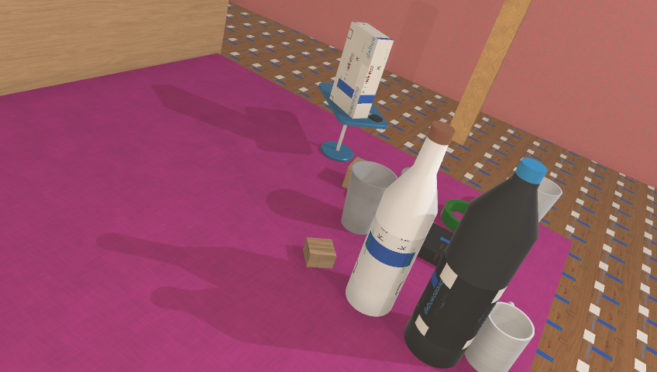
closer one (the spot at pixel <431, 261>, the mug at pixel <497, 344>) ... the mug at pixel <497, 344>
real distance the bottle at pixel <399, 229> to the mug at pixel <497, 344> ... 8.2 inches
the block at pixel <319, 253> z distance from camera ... 31.0 inches
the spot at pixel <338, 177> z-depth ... 40.9 inches
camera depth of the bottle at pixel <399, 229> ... 25.8 inches
